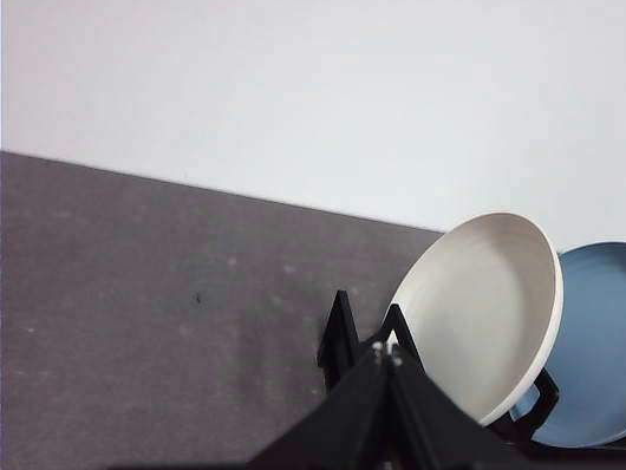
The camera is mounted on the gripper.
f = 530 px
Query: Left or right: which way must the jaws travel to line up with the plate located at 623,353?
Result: right
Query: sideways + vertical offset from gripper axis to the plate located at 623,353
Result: Right 8.0 inches, down 6.8 inches
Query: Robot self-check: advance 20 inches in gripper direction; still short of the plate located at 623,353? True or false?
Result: False
